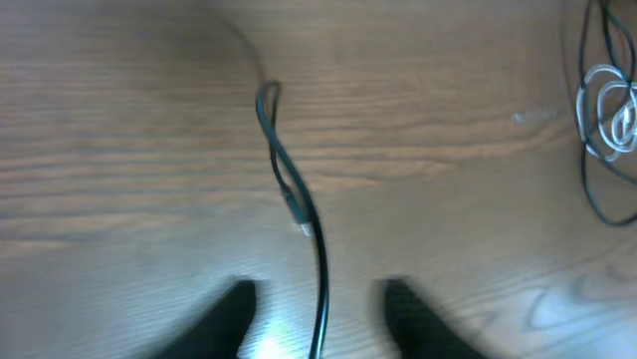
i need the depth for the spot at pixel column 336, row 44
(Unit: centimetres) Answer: 32.6
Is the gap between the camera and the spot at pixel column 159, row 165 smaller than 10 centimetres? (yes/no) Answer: No.
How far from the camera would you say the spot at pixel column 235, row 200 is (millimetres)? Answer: 286
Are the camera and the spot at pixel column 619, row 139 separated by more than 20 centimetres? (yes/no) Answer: Yes.
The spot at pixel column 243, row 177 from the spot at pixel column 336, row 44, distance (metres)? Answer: 0.163
